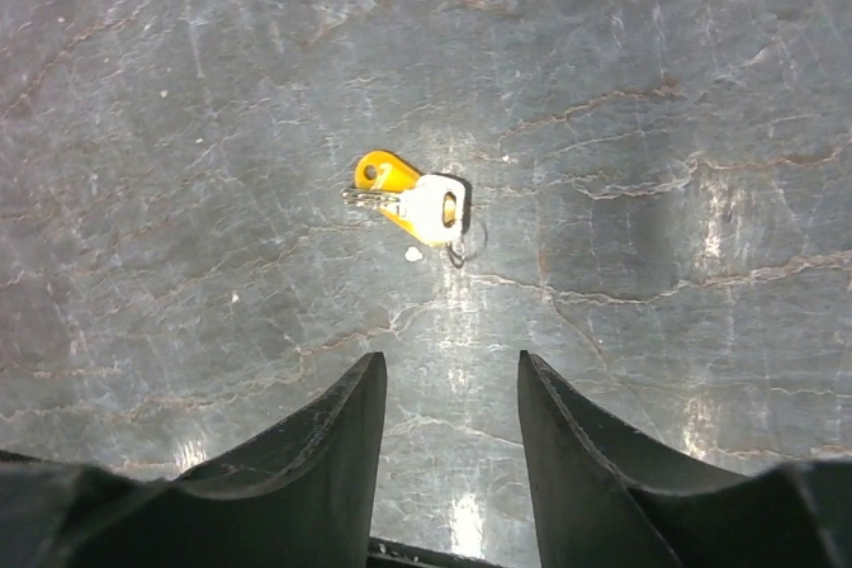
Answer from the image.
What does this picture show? A silvery key with a yellow tag lies on a grey, stone-like surface in front of two dark gripper fingers.
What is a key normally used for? A key is normally used to open or close a lock.
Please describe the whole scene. A silvery key rests on top of a yellow tag, with a thin ring beside them, on a grey stone-like surface crossed by pale and brownish veins. Two dark gripper fingers reach in from the bottom of the view. Patches of light reflect off the surface, and a few small pale specks are scattered on it.
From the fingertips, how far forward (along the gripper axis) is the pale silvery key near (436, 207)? Looks like 8 cm.
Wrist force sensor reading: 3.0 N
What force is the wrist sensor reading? The wrist force sensor reads 3.0 N.
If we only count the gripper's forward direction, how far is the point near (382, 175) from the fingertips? 10 cm from the fingertips.
